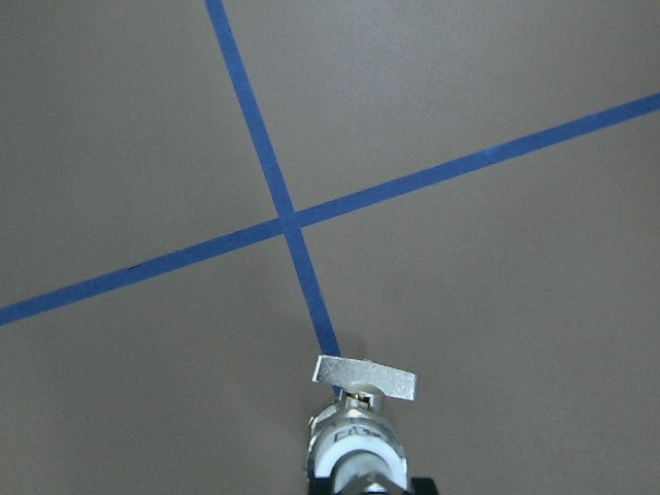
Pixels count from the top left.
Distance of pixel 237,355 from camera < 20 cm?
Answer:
no
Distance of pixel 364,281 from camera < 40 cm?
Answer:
yes
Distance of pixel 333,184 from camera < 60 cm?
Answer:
yes
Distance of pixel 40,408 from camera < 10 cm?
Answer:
no
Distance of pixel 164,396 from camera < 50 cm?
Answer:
yes
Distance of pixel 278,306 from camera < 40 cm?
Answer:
yes
